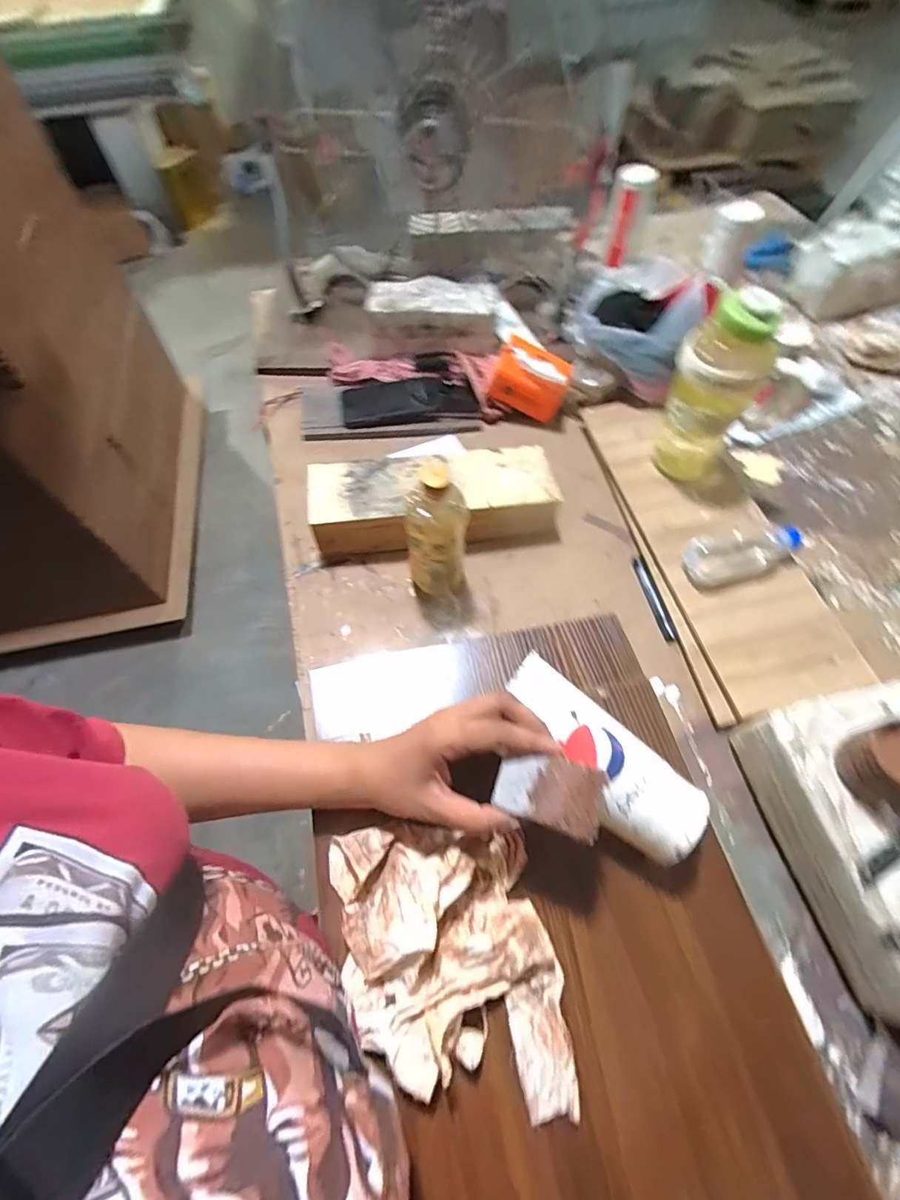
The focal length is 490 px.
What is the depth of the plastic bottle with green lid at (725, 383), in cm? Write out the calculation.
Endpoints: (769, 291), (657, 469)
Physical span ≈ 28.0 cm
Span in the image = sqrt((769 - 657)^2 + (469 - 291)^2) = 210 px
Distance = focal length * physical span / span in the image = 490 * 28.0 / 210 = 65.3 cm
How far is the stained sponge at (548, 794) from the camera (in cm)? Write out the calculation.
Endpoints: (498, 771), (602, 810)
Physical span ≈ 7.5 cm
Span in the image = sqrt((602 - 498)^2 + (810 - 771)^2) = 111 px
Distance = focal length * physical span / span in the image = 490 * 7.5 / 111 = 33.1 cm
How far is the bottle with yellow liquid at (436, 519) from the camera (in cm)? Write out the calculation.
Endpoints: (436, 456), (436, 599)
Physical span ≈ 17.3 cm
Span in the image = 599 - 456 = 143 px
Distance = focal length * physical span / span in the image = 490 * 17.3 / 143 = 59.3 cm
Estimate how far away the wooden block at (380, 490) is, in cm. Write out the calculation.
Endpoints: (307, 517), (561, 493)
Physical span ≈ 36.1 cm
Span in the image = sqrt((561 - 307)^2 + (517 - 493)^2) = 255 px
Distance = focal length * physical span / span in the image = 490 * 36.1 / 255 = 69.4 cm
